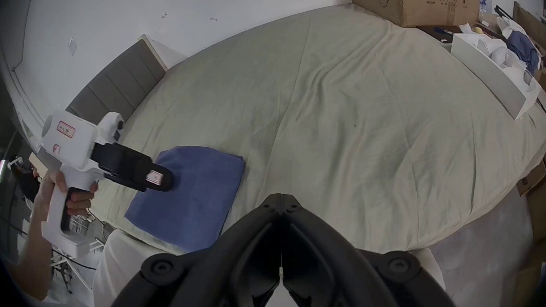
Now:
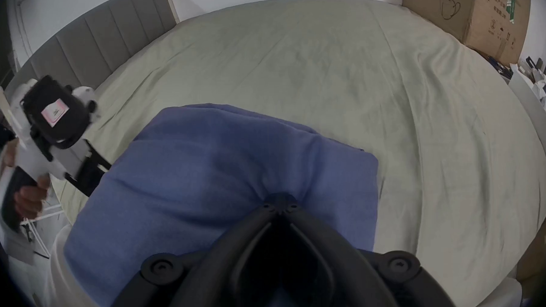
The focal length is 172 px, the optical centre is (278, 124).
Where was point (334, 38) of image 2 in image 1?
[259, 77]
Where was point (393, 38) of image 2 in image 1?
[308, 57]
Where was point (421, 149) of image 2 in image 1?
[279, 150]
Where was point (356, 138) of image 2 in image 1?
[244, 150]
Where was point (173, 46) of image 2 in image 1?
[165, 101]
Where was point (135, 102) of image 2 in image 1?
[148, 149]
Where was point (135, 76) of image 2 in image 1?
[144, 129]
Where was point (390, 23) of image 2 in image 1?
[318, 37]
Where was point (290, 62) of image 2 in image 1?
[227, 108]
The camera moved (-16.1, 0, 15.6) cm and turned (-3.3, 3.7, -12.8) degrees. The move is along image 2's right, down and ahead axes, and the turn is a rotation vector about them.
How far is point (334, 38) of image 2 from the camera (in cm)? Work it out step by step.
Same point in image 1: (259, 77)
Lens distortion: too large to triangulate
Depth ~ 30.5 cm
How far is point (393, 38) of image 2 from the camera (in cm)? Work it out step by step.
Same point in image 1: (308, 57)
Lens distortion: too large to triangulate
Depth ~ 30.3 cm
